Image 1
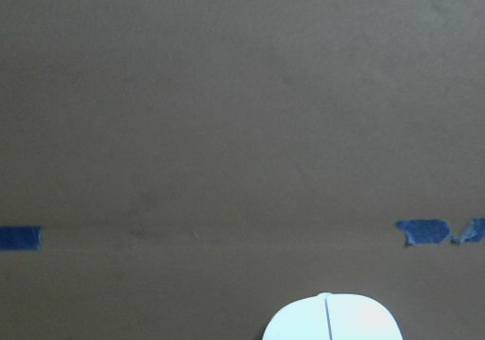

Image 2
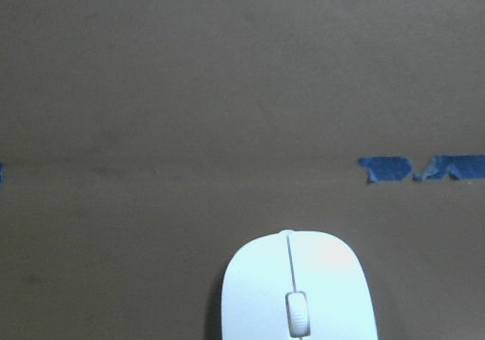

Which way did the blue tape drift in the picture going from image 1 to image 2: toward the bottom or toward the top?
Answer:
toward the top
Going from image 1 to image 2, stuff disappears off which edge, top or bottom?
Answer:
top
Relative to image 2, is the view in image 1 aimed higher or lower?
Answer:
higher
